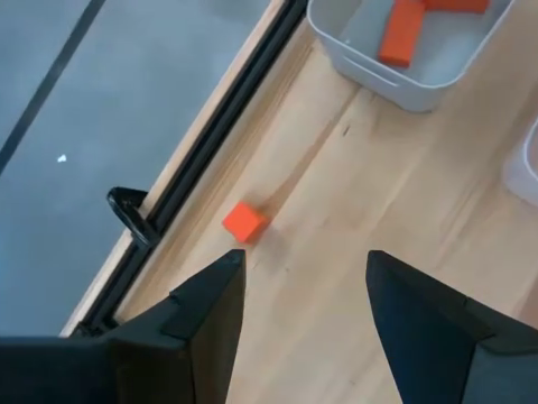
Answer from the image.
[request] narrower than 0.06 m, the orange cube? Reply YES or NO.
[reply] YES
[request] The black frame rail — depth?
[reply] It's roughly 0.393 m from the lens.
